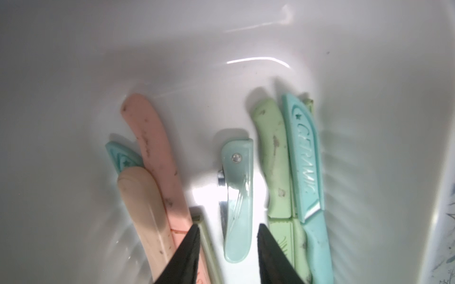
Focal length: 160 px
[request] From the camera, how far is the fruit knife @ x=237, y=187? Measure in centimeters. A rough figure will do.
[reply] The camera is 12 cm from the fruit knife @ x=237, y=187.
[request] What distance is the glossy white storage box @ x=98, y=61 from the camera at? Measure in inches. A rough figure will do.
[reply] 3 in or so.
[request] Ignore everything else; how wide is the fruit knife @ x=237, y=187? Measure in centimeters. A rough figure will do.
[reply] It's about 2 cm across.
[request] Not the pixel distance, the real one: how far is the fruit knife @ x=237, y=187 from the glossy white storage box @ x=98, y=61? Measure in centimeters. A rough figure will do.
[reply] Looks like 11 cm.
